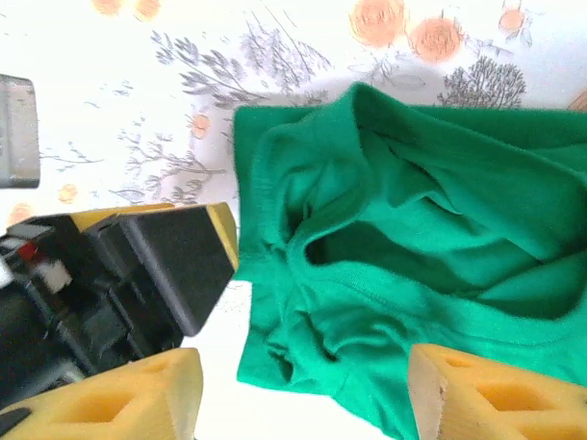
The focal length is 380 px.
Q1. I want to know how far the point at (x=548, y=31) is from the camera. Measure in inches. Tell me briefly.
A1. In camera coordinates, the point at (x=548, y=31) has a depth of 8.3 inches.

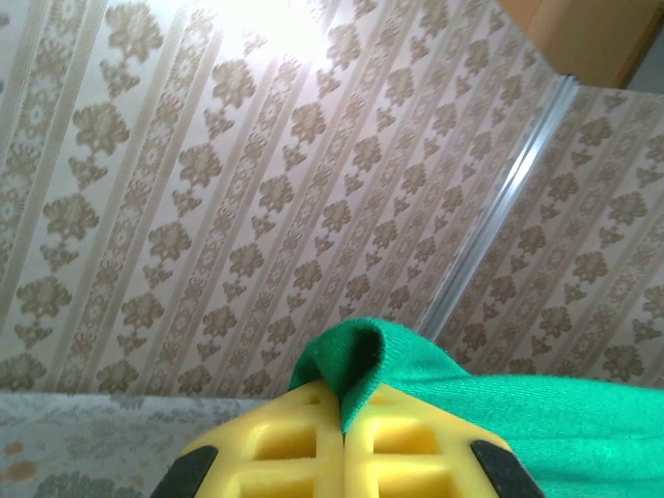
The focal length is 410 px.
Q2. I want to know how far the point at (x=519, y=133) is from the camera. Measure in inches. Tell me briefly.
A2. In camera coordinates, the point at (x=519, y=133) has a depth of 37.9 inches.

